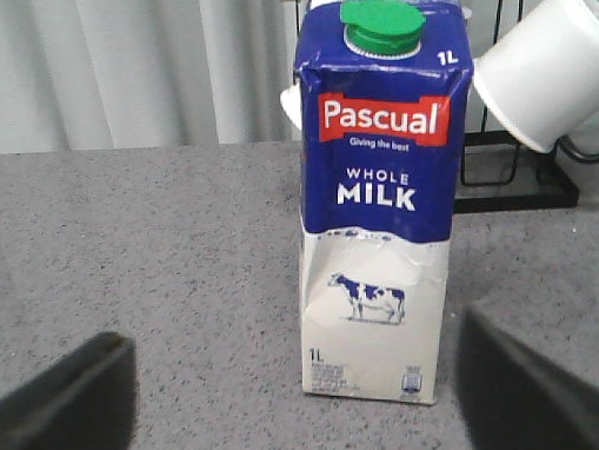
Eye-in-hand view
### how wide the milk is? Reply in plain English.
For the milk, the width is 6.7 cm.

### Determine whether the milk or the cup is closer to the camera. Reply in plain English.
Weighing the milk against the cup for camera distance, the nearer is the milk.

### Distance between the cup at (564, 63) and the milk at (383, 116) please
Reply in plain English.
The cup at (564, 63) and the milk at (383, 116) are 22.6 cm apart.

